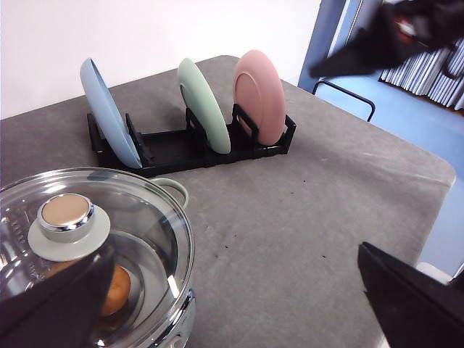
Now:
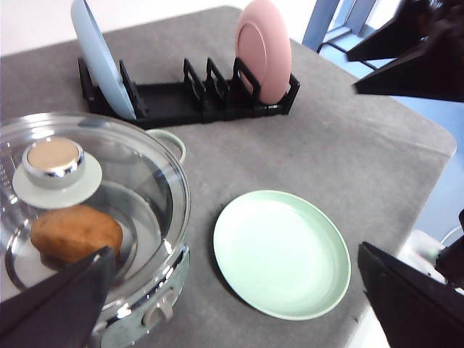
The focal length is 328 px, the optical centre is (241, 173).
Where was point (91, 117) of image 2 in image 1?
[99, 171]
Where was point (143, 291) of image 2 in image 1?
[151, 339]
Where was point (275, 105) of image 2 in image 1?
[274, 146]
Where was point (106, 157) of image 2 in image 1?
[115, 207]
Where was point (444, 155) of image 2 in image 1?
[444, 185]
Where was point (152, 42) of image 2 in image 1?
[156, 94]
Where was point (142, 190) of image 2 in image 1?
[149, 237]
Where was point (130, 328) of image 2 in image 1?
out of view
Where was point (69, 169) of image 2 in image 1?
[80, 222]
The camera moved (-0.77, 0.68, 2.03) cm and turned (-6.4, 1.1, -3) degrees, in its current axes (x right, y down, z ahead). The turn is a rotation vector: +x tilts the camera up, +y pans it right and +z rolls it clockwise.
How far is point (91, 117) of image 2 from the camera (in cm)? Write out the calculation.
Match in image 1: (99, 171)
Lens distortion: small
With the camera's turn undone = (99, 171) rotated by (6.4, -1.1, 3) degrees = (92, 126)
Shift in y = 126 - 117 = 9 px, too small to triangulate
Depth by eye ≈ 39.0 cm
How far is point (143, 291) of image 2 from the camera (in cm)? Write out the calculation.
Match in image 1: (151, 339)
Lens distortion: small
With the camera's turn undone = (151, 339) rotated by (6.4, -1.1, 3) degrees = (141, 291)
Shift in x = 141 - 143 = -2 px, too small to triangulate
Depth by eye ≈ 28.5 cm
